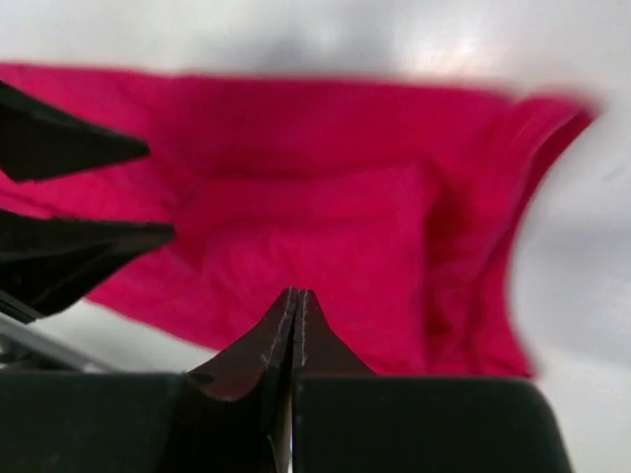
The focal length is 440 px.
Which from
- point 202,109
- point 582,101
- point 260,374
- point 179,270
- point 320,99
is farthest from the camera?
point 179,270

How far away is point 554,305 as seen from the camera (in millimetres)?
211

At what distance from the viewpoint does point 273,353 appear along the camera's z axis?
0.089 metres

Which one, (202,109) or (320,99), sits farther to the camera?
(202,109)

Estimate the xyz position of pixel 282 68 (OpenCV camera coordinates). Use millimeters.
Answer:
(-18, -94, 244)

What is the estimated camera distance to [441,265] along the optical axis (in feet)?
0.705

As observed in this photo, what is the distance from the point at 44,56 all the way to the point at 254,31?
0.215 m

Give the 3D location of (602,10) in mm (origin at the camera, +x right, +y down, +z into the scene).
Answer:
(109, -86, 166)

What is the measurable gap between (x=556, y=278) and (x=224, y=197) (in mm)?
195

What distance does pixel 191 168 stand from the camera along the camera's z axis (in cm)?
29.4

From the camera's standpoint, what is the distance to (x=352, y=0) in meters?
0.212

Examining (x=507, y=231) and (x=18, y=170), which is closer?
(x=507, y=231)

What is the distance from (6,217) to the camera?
0.173m

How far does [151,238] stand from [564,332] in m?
0.217

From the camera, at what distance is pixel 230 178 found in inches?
11.07

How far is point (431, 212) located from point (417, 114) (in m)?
0.048

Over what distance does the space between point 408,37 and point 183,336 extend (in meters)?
0.283

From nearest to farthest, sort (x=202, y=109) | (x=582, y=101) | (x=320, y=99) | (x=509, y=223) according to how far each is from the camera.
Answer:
1. (x=582, y=101)
2. (x=509, y=223)
3. (x=320, y=99)
4. (x=202, y=109)

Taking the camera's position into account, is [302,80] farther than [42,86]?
No

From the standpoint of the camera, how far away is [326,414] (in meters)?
0.032

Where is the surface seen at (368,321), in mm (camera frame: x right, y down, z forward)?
(28, 45, 231)

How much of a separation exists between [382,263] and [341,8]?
0.128 m

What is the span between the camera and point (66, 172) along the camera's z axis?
25.0 cm
